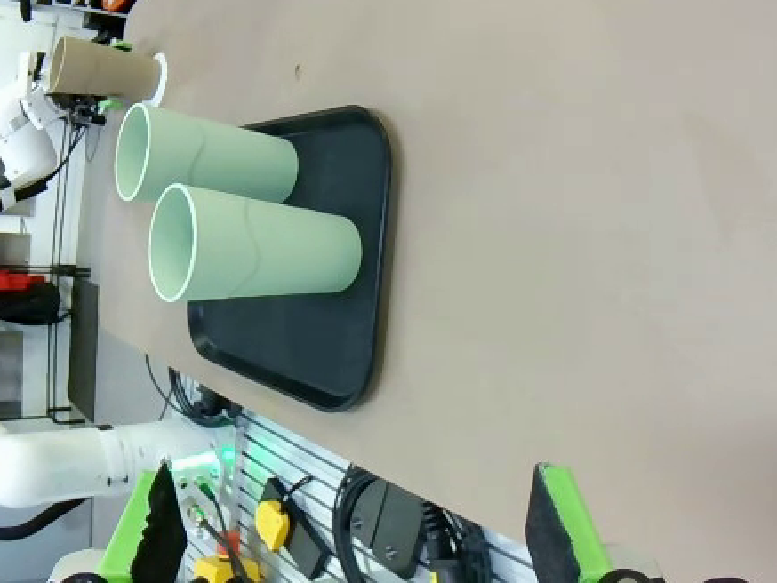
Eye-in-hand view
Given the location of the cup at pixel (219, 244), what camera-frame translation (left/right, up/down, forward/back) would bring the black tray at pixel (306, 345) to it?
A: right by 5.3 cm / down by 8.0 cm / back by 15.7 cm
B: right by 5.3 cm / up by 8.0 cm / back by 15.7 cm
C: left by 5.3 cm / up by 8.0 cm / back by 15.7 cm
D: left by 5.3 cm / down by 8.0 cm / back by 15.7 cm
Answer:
C
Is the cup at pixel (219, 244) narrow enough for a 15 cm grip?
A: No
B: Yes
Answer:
B
